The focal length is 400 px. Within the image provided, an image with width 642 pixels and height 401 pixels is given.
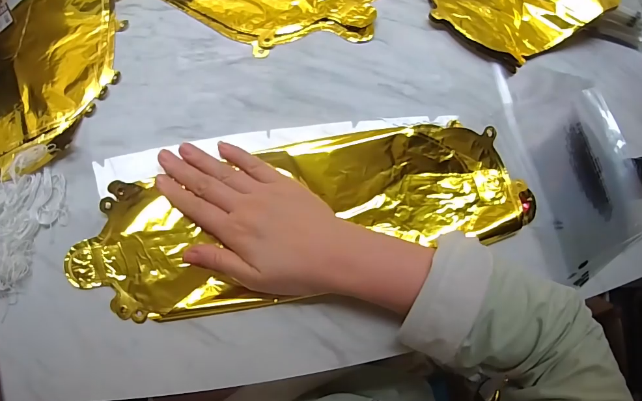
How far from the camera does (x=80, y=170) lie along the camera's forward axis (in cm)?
32.5

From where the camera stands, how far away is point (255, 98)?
368mm

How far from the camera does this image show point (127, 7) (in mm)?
379

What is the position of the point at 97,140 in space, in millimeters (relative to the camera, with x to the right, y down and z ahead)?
(-208, -63, 336)

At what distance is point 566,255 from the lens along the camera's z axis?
15.33 inches

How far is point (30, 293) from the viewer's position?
289 millimetres

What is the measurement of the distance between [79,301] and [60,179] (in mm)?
117

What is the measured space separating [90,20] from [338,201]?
1.122ft

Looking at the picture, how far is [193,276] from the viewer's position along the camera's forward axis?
318mm

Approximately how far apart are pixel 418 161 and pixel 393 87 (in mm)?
84

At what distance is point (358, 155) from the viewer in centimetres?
36.0

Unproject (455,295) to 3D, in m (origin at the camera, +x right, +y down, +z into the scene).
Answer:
(0.102, 0.068, 0.282)

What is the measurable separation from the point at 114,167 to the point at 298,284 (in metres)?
0.198

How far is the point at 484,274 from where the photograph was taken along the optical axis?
288 millimetres

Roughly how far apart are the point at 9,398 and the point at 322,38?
1.591ft

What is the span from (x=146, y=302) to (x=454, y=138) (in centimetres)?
33.0

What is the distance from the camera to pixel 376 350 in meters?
0.326

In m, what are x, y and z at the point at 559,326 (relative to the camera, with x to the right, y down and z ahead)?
(0.199, 0.093, 0.274)
